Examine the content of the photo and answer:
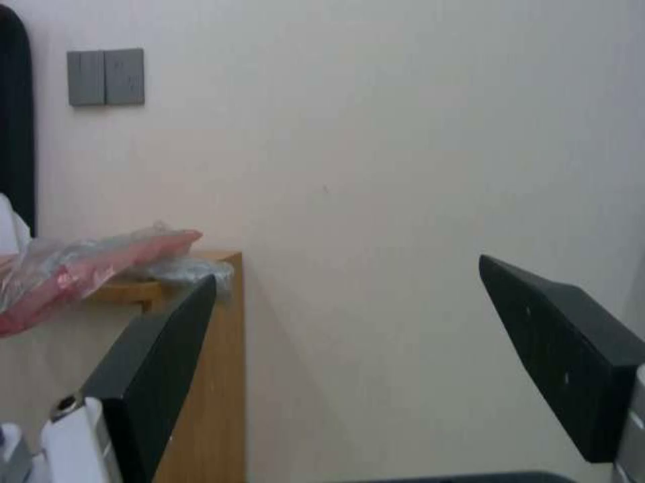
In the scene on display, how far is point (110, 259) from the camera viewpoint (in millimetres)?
346

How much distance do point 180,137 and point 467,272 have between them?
0.64 meters

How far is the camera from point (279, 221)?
2.284ft

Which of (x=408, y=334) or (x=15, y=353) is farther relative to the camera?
(x=408, y=334)

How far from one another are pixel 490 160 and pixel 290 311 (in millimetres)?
466

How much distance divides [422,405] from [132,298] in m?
0.57

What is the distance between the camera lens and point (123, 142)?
2.380 feet

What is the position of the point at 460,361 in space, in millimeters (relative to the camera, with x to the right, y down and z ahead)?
(282, 180, 671)

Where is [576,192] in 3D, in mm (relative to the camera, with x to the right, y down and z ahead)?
(490, -78, 628)

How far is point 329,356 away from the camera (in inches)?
27.56

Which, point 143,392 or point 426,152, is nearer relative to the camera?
point 143,392

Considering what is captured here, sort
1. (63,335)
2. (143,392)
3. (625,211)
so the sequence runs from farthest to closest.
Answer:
(625,211) → (63,335) → (143,392)

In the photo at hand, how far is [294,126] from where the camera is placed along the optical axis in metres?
0.68

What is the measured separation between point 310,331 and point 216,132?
1.245ft

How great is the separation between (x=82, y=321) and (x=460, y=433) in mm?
680

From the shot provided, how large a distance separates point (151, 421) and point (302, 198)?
60.9 cm

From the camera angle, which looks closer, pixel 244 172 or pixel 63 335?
pixel 63 335

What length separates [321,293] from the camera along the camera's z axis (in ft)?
2.28

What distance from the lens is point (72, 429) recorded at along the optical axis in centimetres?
6.9

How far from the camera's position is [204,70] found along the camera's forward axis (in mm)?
697

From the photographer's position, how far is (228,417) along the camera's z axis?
2.063ft

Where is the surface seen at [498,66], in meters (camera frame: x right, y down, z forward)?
(0.343, -0.262, 0.633)

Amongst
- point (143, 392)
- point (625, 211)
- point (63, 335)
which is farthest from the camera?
point (625, 211)
